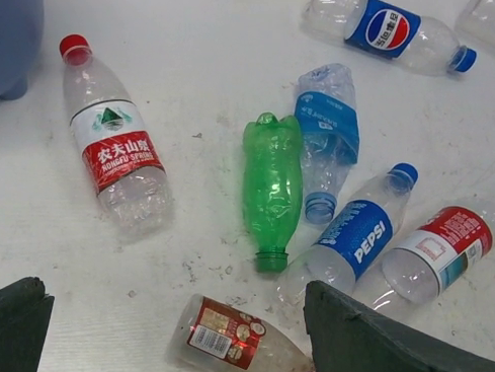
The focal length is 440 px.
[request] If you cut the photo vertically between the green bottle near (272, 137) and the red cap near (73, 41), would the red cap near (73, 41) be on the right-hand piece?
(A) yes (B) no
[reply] B
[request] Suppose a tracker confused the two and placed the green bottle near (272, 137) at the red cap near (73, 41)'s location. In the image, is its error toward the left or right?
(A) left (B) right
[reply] A
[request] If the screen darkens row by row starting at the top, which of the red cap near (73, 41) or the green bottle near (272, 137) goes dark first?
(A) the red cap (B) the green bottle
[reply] A
